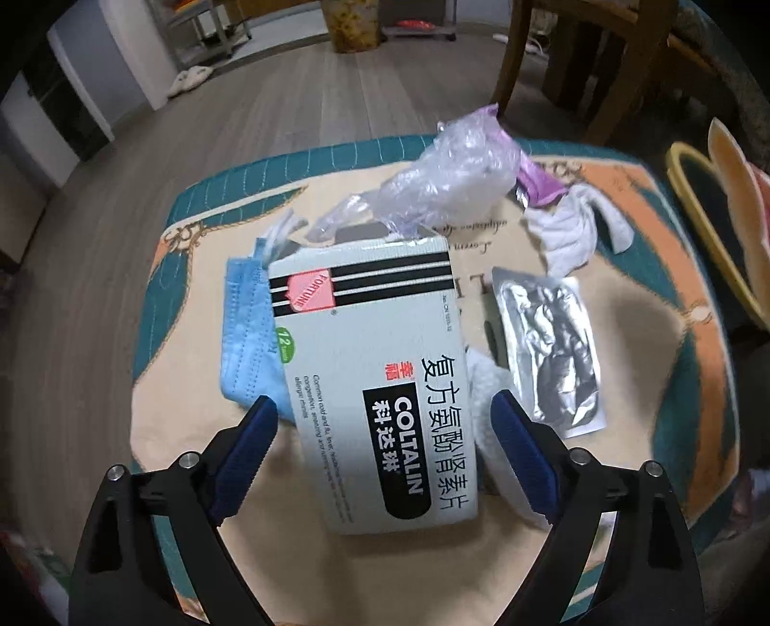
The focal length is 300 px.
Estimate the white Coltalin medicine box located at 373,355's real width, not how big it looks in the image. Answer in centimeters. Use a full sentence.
Side to side, the width of the white Coltalin medicine box located at 373,355 is about 6.7 cm.
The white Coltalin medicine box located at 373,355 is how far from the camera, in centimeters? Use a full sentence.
Measured from the camera, the white Coltalin medicine box located at 373,355 is 10.6 cm away.
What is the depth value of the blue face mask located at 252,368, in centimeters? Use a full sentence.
Along the camera's viewing axis, the blue face mask located at 252,368 is 12.3 cm out.
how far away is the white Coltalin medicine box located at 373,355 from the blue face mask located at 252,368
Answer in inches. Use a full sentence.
Going straight from the blue face mask located at 252,368 to the white Coltalin medicine box located at 373,355 covers 2.3 in.
